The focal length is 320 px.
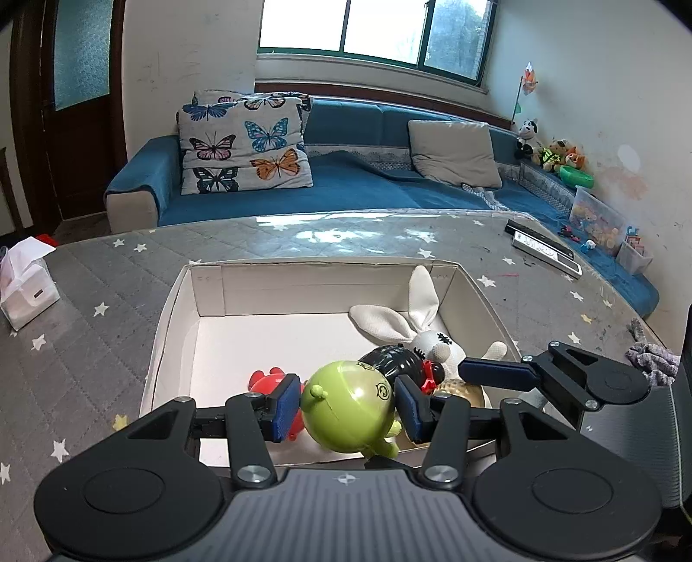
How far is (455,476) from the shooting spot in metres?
0.060

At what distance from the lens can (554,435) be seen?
0.071 meters

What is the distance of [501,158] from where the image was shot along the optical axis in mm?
1999

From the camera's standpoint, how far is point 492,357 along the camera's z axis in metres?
0.260

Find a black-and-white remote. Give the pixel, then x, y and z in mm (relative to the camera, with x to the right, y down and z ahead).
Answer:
(545, 250), at (382, -106, 538)

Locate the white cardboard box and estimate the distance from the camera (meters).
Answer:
(302,276), 0.312 meters

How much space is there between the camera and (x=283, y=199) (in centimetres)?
129.8

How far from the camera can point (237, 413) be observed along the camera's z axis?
0.089m

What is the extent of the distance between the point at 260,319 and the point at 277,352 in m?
0.046

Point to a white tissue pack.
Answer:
(25, 285)

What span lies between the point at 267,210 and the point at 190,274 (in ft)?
3.302

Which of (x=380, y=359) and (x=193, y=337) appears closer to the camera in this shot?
(x=380, y=359)

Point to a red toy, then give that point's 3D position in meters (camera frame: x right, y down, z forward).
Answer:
(263,380), at (-0.062, 0.055, 0.224)

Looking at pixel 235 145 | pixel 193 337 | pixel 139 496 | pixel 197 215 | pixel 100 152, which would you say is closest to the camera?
pixel 139 496

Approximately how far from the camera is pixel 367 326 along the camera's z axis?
32.6 cm

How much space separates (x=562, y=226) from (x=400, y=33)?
205.8 cm

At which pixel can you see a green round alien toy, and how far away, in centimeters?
(348, 402), 13.6 centimeters

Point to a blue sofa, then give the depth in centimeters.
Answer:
[346, 186], 147.2 centimeters

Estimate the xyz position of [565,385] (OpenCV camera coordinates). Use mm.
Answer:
(121, 45, 147)

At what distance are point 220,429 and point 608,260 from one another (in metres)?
1.992

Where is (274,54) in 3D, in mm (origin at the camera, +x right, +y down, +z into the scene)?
(-533, -1798, 1744)

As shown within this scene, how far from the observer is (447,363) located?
0.859 feet

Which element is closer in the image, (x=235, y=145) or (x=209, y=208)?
(x=209, y=208)
